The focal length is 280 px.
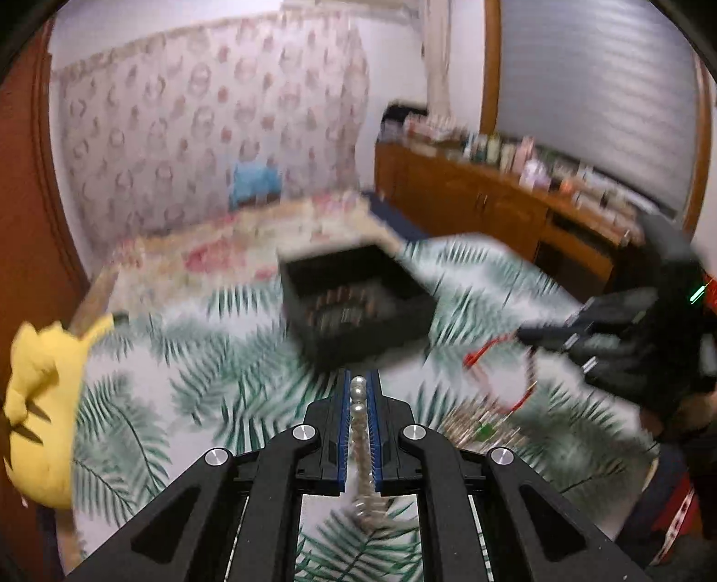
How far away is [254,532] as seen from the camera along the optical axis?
0.119 feet

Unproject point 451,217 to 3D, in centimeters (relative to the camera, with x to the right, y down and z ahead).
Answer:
(56.4, -45.5, 162.9)

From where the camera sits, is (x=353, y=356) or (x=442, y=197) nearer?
(x=353, y=356)

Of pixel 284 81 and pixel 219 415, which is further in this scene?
pixel 284 81

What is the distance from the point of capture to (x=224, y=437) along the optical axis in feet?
0.649

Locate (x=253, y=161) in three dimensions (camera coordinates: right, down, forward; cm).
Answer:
(-75.3, -94.8, 179.2)

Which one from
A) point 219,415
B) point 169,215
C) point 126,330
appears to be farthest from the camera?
point 169,215

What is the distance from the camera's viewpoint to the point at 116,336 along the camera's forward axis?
0.273 meters

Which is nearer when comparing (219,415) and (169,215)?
(219,415)

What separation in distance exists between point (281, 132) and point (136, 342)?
6.367 feet

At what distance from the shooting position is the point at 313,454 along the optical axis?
0.227ft

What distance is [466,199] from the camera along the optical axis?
1.473 m

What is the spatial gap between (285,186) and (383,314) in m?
2.003

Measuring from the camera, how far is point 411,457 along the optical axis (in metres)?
0.066

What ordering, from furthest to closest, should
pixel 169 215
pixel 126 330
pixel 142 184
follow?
pixel 169 215, pixel 142 184, pixel 126 330

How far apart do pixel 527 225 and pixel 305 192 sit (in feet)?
5.193

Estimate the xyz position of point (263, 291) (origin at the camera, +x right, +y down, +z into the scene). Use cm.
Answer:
(-12.5, 0.0, 35.8)

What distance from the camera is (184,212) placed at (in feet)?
5.634

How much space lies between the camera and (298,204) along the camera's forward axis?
1.398m

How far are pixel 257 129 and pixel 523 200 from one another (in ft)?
5.699

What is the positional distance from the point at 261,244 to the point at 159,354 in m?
0.873

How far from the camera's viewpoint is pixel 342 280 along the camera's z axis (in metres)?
0.360

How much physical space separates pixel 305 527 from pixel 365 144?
2.370 meters
